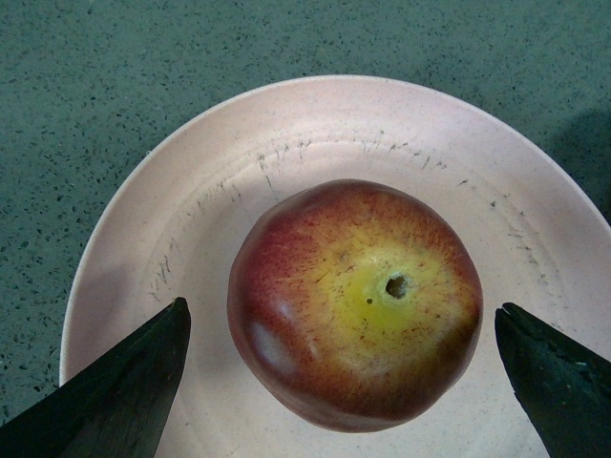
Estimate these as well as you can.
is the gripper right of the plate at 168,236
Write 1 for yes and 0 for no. 1
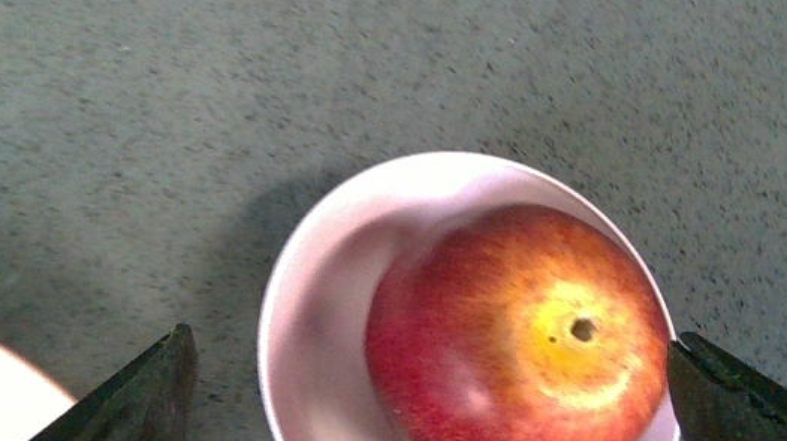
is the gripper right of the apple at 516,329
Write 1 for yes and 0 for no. 0
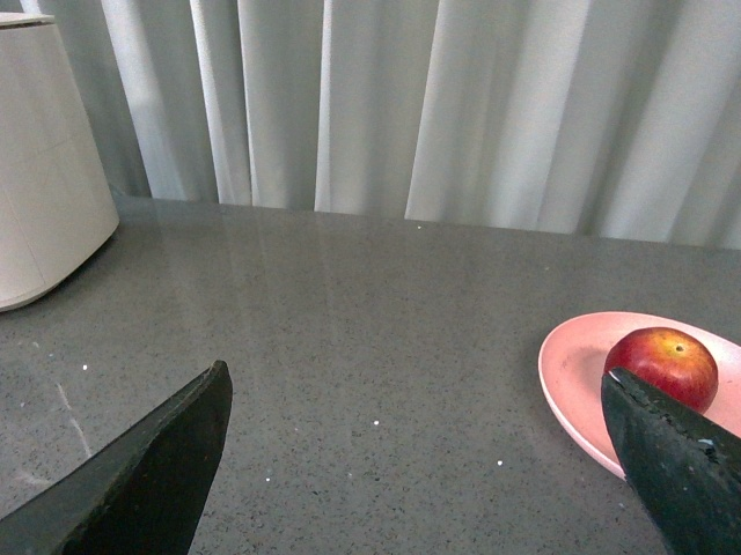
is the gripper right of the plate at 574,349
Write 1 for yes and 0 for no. 0
